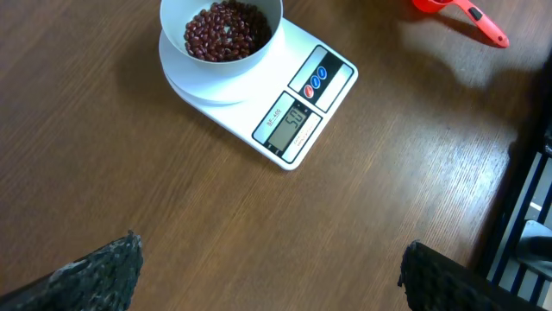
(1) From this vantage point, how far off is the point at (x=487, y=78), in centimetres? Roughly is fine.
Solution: It's roughly 36 centimetres from the lens.
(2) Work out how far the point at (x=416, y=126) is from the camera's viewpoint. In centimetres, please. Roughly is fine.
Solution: It's 34 centimetres away.
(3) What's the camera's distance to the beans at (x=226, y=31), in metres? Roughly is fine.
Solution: Estimated at 0.31 metres.
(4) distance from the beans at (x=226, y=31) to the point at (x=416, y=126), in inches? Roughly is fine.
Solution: Roughly 10 inches in a straight line.
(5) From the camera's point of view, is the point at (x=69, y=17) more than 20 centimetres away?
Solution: yes
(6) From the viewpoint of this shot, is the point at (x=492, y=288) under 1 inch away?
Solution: no
